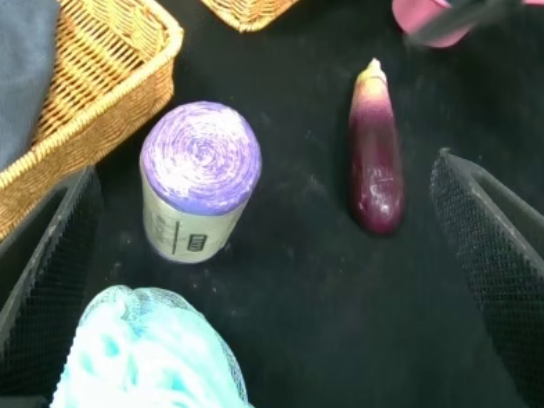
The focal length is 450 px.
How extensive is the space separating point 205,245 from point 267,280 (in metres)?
0.069

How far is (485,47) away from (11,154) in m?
0.466

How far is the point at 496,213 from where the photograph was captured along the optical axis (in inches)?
3.93

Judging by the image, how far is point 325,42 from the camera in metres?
0.428

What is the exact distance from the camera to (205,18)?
1.306 feet

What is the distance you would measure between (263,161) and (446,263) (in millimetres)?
170

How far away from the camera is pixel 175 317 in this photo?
0.772ft

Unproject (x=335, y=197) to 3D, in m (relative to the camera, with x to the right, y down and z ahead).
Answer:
(0.050, -0.006, 0.370)

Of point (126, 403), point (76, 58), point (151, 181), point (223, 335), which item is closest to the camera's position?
point (126, 403)

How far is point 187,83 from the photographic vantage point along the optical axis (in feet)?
1.206

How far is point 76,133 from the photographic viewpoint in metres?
0.264

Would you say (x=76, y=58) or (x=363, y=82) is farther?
(x=363, y=82)

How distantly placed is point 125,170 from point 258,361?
16.8 centimetres

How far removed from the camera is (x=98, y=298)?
23.4 centimetres

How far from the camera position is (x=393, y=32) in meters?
0.458

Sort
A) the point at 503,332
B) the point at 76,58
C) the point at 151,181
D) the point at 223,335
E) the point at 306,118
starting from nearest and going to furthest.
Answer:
the point at 503,332
the point at 151,181
the point at 223,335
the point at 76,58
the point at 306,118

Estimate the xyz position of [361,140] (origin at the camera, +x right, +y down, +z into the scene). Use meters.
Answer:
(0.070, -0.051, 0.362)

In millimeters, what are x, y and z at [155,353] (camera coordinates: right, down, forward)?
(-56, 71, 212)

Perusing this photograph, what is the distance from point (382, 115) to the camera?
370 millimetres

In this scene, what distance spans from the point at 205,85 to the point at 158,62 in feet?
0.271

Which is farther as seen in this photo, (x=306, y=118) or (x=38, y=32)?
(x=306, y=118)

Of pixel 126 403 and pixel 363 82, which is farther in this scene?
pixel 363 82

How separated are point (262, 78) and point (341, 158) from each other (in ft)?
0.323
